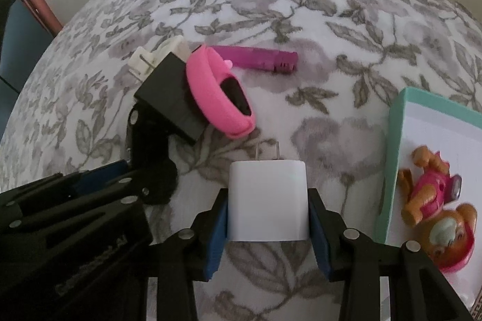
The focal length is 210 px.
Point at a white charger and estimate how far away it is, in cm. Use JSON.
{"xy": [266, 199], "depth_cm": 10.0}
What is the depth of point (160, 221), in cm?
13.0
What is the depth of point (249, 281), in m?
0.11
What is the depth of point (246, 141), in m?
0.15
